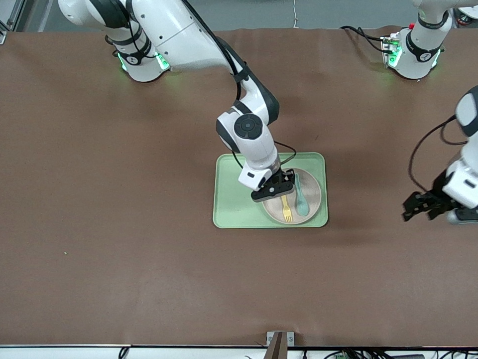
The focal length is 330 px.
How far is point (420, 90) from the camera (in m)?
1.266
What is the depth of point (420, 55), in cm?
117.6
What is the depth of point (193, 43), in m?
0.718
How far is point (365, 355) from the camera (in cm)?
95.5
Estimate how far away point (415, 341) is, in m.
0.960
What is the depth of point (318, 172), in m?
1.148
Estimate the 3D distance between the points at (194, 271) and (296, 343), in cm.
37.9
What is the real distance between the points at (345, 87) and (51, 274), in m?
1.210
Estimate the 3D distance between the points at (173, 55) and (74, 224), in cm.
72.8
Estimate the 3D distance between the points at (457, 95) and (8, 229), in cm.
166.7
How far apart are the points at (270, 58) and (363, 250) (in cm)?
82.5
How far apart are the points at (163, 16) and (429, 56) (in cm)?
93.5
